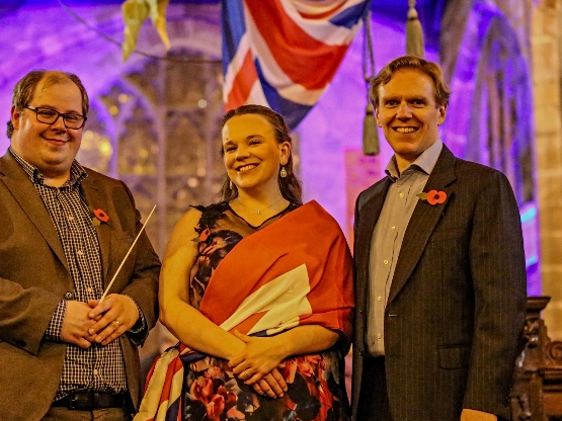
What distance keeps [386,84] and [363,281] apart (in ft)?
1.85

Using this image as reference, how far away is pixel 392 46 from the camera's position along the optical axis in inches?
381

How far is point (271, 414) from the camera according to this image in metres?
2.60

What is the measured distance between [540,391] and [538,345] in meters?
0.20

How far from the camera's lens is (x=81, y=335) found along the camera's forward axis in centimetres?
261

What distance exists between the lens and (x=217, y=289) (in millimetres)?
2687

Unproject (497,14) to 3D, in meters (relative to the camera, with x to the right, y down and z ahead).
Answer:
(1.77, -1.60, 8.01)

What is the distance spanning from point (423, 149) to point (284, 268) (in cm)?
52

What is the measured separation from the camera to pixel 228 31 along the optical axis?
19.8ft

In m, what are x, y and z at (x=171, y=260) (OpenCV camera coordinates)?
(-0.32, 0.15, 2.82)

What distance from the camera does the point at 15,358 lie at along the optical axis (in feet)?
8.49

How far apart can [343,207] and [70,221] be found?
21.8 feet

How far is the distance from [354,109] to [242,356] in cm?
728

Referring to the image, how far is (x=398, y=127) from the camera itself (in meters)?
2.74

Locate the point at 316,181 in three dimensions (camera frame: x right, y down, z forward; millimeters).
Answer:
(342, -279, 9437)

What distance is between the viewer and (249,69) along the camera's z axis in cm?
589

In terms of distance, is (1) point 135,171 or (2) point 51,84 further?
(1) point 135,171

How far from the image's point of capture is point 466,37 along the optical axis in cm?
871

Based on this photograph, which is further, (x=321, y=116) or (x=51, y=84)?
(x=321, y=116)

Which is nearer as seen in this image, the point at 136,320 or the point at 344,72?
the point at 136,320

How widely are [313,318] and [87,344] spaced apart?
0.61 meters
